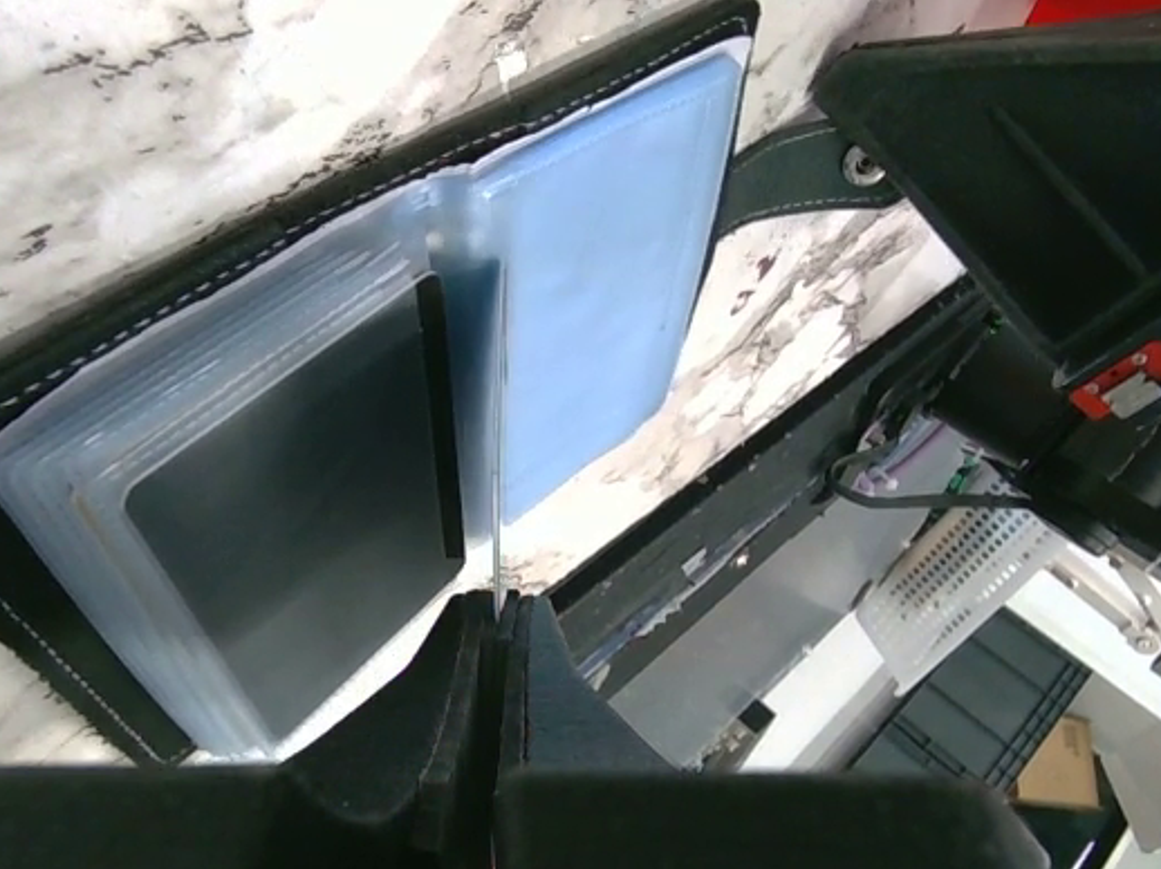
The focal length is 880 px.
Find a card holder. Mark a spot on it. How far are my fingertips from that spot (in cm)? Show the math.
Where the fingertips would meet: at (503, 615), depth ~ 14.9 cm
Card holder: at (218, 482), depth ~ 12.3 cm
Forward = object depth - fingertip depth = 12.3 - 14.9 = -2.6 cm
Right of the fingertips ~ -3.9 cm
Down from the fingertips ~ -2.2 cm
Total distance = sqrt(forward**2 + right**2 + down**2) = sqrt((-2.6)**2 + (-3.9)**2 + (-2.2)**2) = 5.2 cm
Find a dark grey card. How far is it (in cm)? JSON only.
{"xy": [303, 525], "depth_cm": 14.4}
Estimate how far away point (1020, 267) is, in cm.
18.7
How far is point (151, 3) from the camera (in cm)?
9.1
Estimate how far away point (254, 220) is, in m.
0.117
